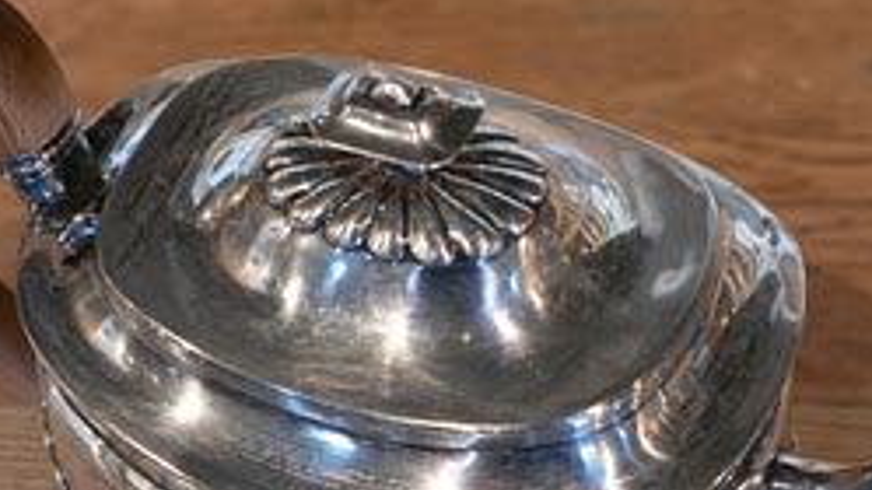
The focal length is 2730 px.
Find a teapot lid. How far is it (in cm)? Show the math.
Pixel: (404, 250)
Opposite edges: (103, 208), (712, 292)
Size in the image = √((712 - 103)² + (292 - 208)²) = 615 px
True size ≈ 11.7 cm
Depth = focal length · true size / size in the image = 2730 · 11.7 / 615 = 51.9 cm
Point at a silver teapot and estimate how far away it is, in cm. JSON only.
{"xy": [404, 369], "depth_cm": 50.6}
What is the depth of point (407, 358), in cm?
50.7
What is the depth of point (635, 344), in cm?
51.3
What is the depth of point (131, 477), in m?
0.52
